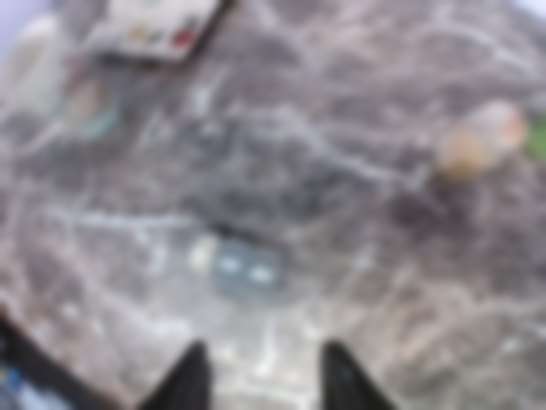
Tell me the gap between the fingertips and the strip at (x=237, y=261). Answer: 17.6 cm
